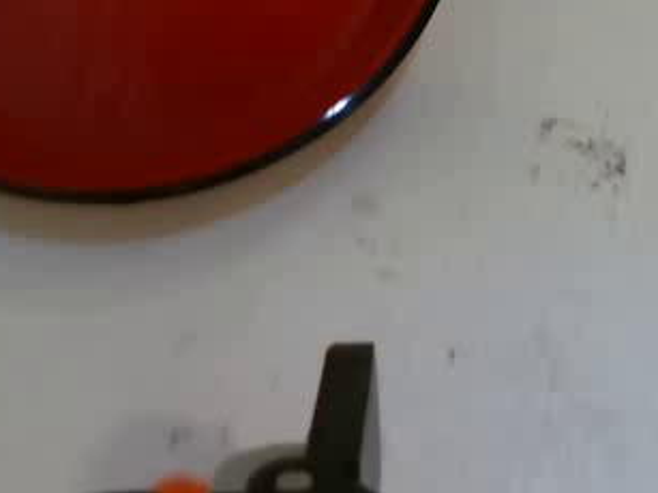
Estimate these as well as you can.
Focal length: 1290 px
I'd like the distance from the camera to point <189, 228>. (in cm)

Approx. 46.5 cm.

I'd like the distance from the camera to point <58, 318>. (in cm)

Approx. 45.9 cm.

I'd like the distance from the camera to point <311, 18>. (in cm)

Approx. 48.0 cm.

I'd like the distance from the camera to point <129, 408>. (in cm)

Approx. 44.8 cm.

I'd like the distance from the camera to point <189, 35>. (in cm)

Approx. 48.1 cm.

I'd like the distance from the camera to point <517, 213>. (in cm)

Approx. 45.9 cm.

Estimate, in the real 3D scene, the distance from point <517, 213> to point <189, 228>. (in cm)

Approx. 11.7 cm.

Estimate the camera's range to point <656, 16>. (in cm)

Approx. 47.6 cm.

